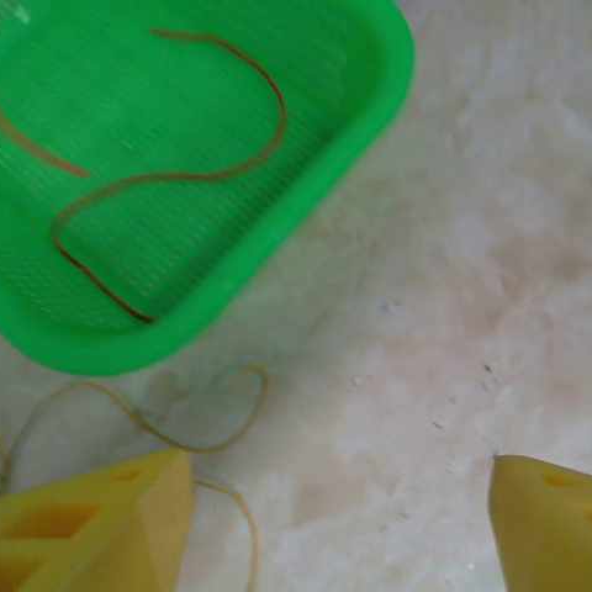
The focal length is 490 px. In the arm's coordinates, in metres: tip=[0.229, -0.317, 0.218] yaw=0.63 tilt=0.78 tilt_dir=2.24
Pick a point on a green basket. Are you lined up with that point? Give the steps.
Green basket: at (366, 117)
Going straight down, the gripper lands at: (356, 467)
Gap right in the picture ≈ 0.008 m
Gap up in the picture ≈ 0.167 m
Picture right, in the arm's axes = (cos(yaw), sin(yaw)) = (cos(0.63), sin(0.63)) = (0.808, 0.589)
Picture up, in the arm's axes = (-sin(yaw), cos(yaw)) = (-0.589, 0.808)
Move = gap right * picture right + gap up * picture up = 0.008 * (0.808, 0.589) + 0.167 * (-0.589, 0.808) = (-0.092, 0.140) m
Goal = tip + move = (0.229, -0.317) + (-0.092, 0.140) = (0.137, -0.177) m
Length of the move = sqrt((-0.092)^2 + 0.140^2) = 0.168 m
Lined up (within 0.02 m)? 0.168 >= 0.02, so no
